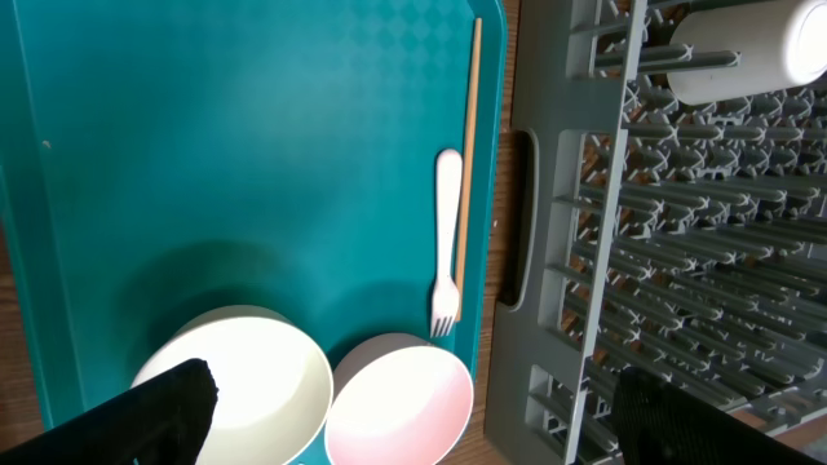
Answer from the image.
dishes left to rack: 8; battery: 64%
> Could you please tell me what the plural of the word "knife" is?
The plural of "knife" is "knives".
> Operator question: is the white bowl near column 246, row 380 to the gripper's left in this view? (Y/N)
Y
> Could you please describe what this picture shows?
A teal tray holding a fork, a thin wooden stick and two round containers sits beside a grey dish rack with a white cup in it, on a wooden surface.
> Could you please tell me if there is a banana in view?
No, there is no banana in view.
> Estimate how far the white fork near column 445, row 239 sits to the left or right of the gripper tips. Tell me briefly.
2.5 cm to the right or so.
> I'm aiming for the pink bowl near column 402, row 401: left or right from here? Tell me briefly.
Confirmed: left.
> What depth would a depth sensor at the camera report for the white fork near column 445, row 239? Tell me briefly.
Close to 33.7 cm.
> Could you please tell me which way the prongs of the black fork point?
The fork is actually white, and its prongs point toward the bottom of the picture.
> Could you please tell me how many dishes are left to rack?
8 dishes
